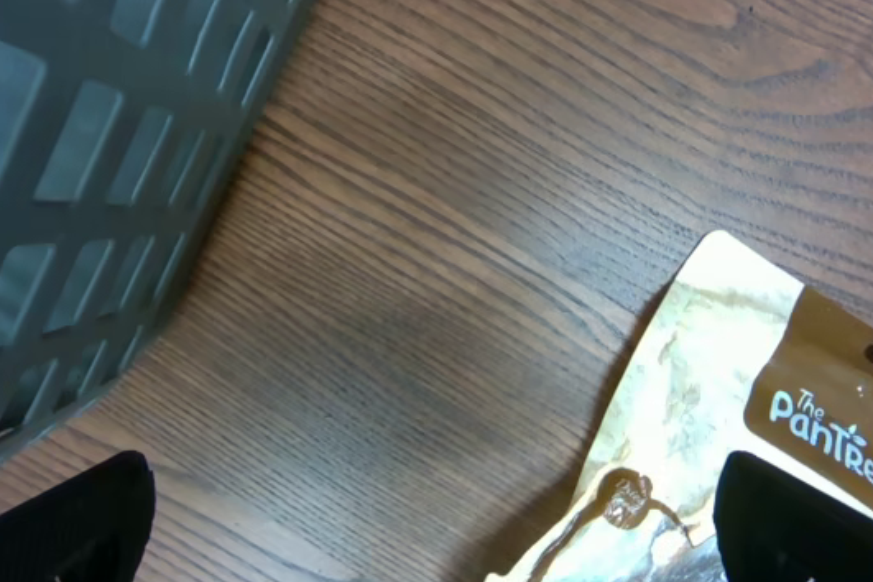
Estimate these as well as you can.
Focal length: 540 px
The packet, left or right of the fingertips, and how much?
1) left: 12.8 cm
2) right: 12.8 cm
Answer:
2) right: 12.8 cm
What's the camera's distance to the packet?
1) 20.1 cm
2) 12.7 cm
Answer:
1) 20.1 cm
